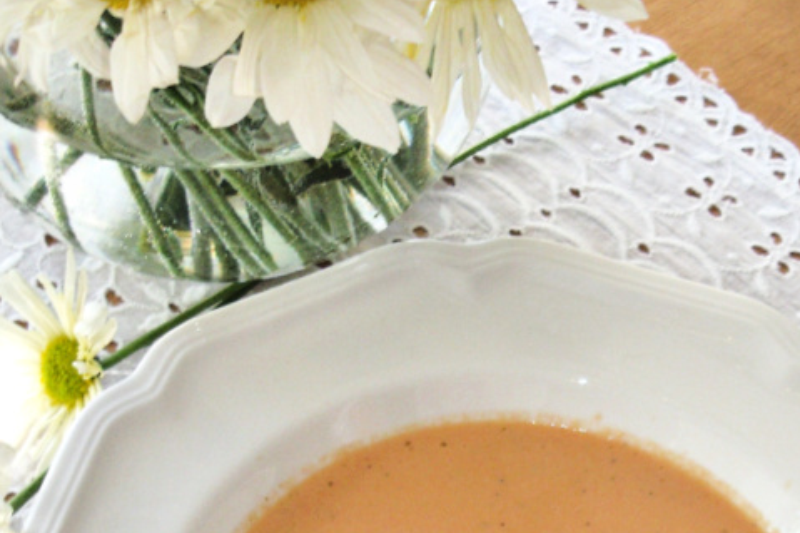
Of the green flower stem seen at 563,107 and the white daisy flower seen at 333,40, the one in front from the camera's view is the white daisy flower.
